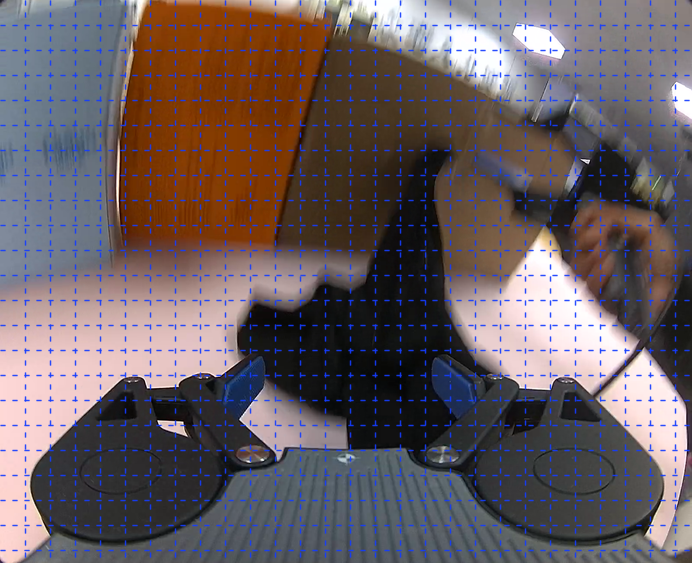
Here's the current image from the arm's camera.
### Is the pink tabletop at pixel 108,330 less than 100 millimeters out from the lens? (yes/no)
No

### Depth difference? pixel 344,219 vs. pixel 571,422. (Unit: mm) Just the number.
367

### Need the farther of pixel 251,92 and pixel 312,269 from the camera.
pixel 312,269

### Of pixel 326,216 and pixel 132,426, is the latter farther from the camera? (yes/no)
No

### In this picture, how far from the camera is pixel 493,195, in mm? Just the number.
448

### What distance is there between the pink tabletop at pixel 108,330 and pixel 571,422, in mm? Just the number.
364

